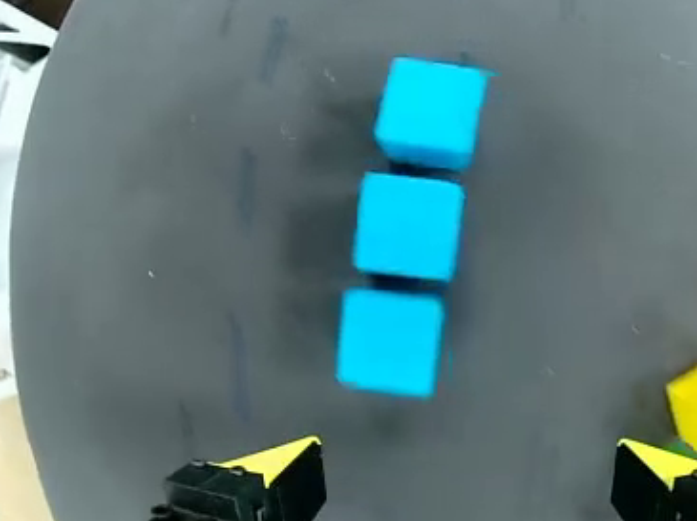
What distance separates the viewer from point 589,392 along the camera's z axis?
13.3 cm

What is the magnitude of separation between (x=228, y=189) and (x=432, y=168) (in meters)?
0.086

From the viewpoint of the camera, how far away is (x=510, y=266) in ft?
0.464

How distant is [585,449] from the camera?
0.133m

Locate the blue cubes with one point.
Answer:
(409,228)

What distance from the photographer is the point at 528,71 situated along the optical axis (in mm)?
140

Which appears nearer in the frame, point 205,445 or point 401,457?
point 401,457

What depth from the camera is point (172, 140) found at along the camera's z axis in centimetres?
17.6

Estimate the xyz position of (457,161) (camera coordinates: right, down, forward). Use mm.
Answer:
(35, -34, 129)

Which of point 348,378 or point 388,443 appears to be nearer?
point 348,378

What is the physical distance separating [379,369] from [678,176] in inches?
5.71

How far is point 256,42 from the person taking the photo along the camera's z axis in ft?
0.551

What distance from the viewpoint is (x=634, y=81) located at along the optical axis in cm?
12.9

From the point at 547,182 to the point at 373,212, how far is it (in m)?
0.070

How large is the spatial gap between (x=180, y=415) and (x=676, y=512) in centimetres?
19.6

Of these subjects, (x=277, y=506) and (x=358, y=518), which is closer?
(x=277, y=506)

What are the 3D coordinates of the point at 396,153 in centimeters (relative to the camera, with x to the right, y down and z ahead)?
(1.5, -3.7, 13.4)

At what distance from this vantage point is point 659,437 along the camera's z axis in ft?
0.407
